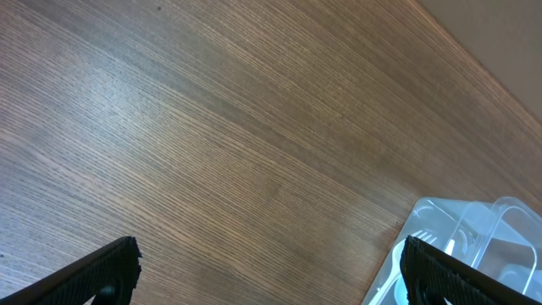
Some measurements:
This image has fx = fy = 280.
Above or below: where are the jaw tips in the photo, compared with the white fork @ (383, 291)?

above

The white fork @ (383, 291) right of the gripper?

yes

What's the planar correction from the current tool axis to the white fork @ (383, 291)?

right: 12.9 cm, then down: 20.9 cm

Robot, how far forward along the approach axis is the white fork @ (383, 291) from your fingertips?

about 14.3 cm

